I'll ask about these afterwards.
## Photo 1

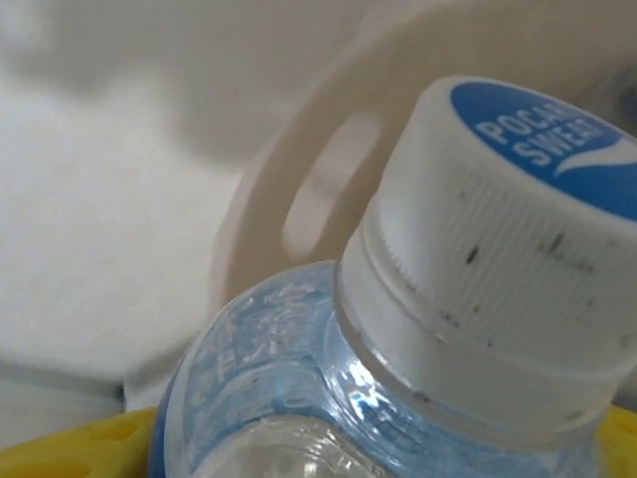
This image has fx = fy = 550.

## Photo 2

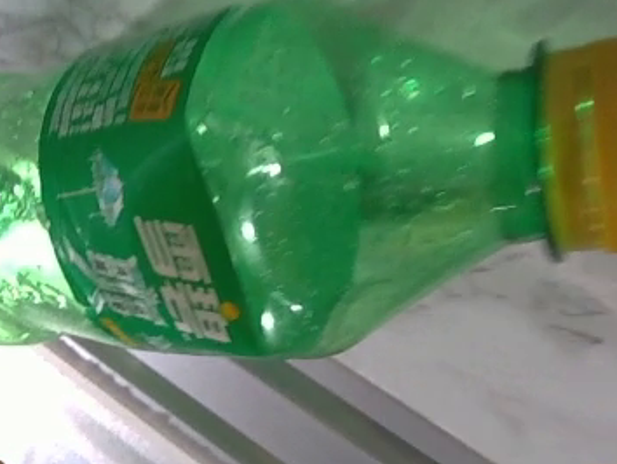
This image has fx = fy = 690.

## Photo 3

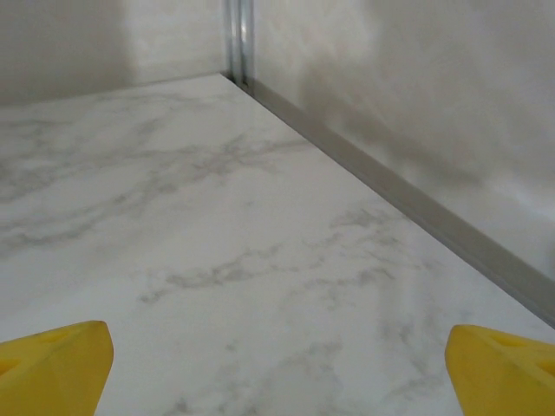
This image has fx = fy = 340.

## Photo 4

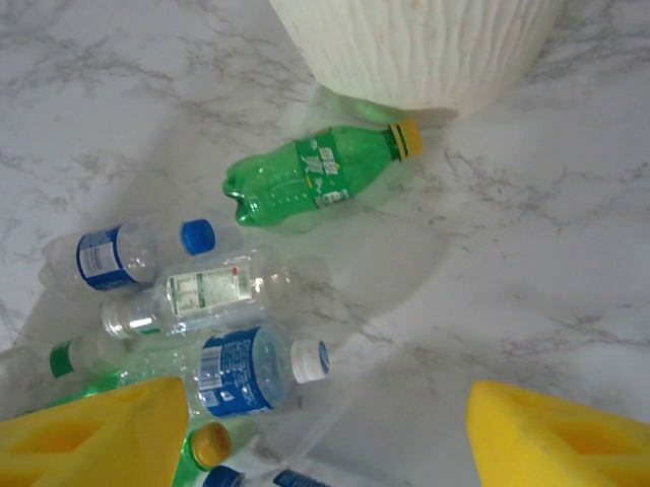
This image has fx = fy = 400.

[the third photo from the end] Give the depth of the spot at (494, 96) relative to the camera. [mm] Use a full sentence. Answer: The spot at (494, 96) lies at roughly 96 mm from the camera.
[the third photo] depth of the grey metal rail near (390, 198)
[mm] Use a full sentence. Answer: The image puts the grey metal rail near (390, 198) at a depth of 288 mm.
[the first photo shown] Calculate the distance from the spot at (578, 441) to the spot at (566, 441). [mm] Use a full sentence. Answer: The segment joining the spot at (578, 441) and the spot at (566, 441) has a length of 2 mm.
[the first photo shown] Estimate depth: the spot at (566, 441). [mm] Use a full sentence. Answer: The distance between the lens and the spot at (566, 441) is 68 mm.
